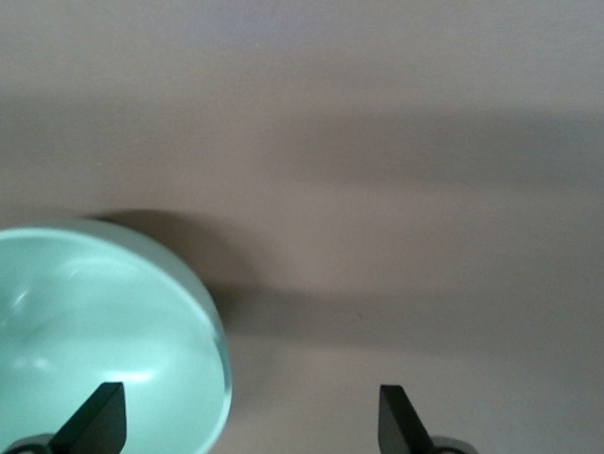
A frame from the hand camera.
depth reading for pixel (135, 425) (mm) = 228
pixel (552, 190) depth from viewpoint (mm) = 207
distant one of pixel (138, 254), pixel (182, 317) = pixel (182, 317)
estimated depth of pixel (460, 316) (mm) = 233
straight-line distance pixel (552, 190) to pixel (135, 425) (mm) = 236
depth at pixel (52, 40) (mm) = 184
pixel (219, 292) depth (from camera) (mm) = 229
